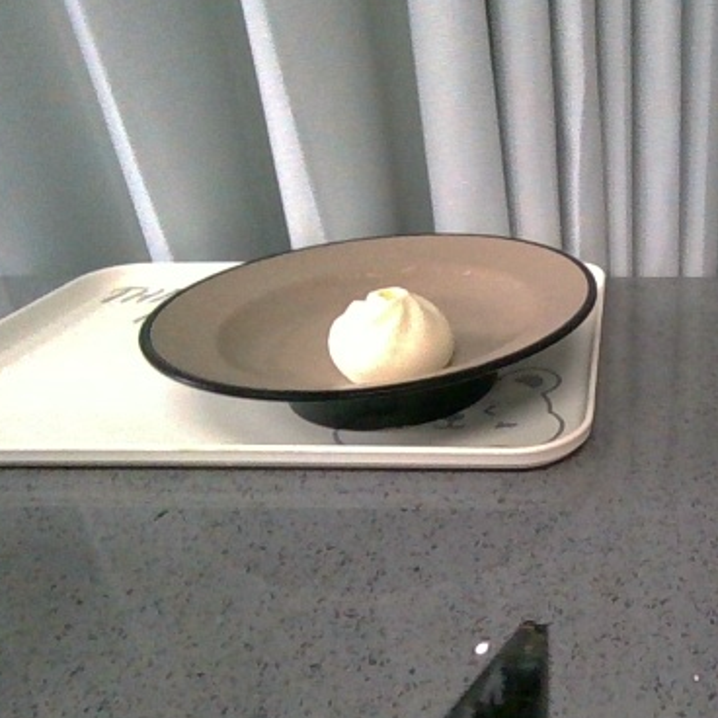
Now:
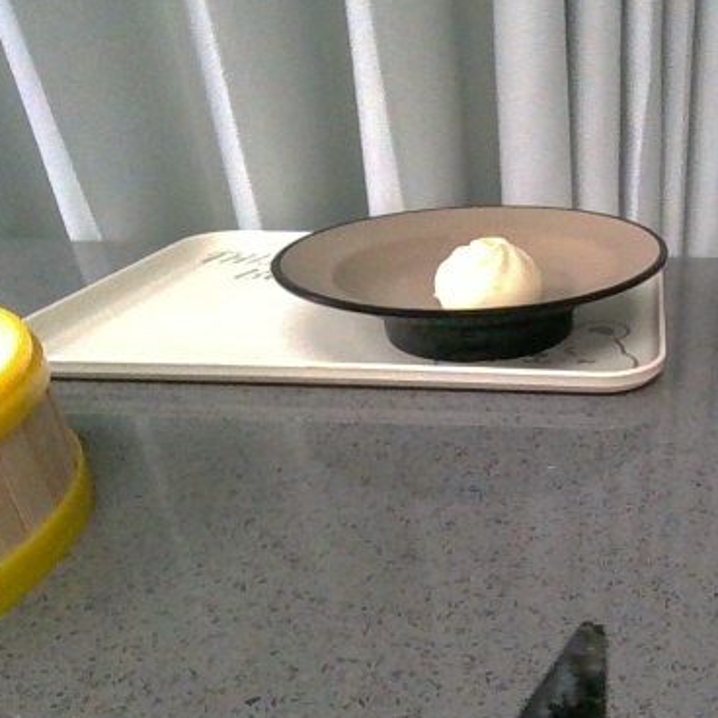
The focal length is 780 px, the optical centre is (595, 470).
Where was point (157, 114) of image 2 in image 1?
[49, 134]
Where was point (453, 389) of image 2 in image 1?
[351, 467]
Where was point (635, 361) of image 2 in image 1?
[560, 424]
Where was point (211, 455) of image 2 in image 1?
[55, 571]
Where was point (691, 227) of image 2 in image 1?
[640, 242]
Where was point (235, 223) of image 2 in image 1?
[146, 252]
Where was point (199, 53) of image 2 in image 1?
[84, 68]
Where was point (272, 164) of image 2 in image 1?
[178, 188]
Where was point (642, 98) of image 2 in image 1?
[578, 105]
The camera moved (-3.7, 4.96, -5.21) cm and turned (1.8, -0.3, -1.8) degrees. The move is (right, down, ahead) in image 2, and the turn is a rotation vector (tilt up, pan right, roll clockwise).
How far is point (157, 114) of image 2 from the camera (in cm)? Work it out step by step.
In image 1: (49, 134)
Lens distortion: too large to triangulate
Depth by eye ≈ 65.4 cm
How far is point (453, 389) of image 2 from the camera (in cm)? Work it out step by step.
In image 1: (351, 467)
Lens distortion: small
Corrected for the turn = (351, 467) rotated by (-1.8, 0.3, 1.8) degrees = (355, 484)
Parallax in x = 355 - 453 = -98 px
Pixels from centre = 355 - 595 = -240 px
Depth = (focal length · move right - pixels from centre · move ahead) / parallax = (780 · (-3.7) - (-240) · (-5.21)) / (-98) = (-2886 - 1250.4) / (-98) = -4136.4 / (-98) = 42.2 cm
